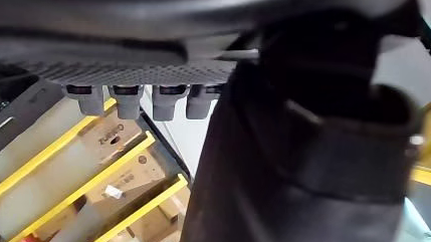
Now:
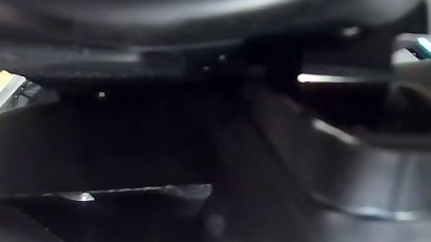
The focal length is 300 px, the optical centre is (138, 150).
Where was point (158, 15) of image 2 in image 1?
moved
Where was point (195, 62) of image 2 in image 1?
on the gripper
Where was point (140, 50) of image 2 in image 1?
on the gripper
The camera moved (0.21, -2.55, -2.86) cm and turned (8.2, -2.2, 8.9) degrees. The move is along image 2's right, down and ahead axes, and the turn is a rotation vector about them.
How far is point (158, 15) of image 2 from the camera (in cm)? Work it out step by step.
Match in image 1: it moved, so can't triangulate
Depth ≈ 4.7 cm
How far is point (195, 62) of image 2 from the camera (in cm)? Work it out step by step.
Match in image 1: it moves with the camera, so can't triangulate
Depth ≈ 6.3 cm
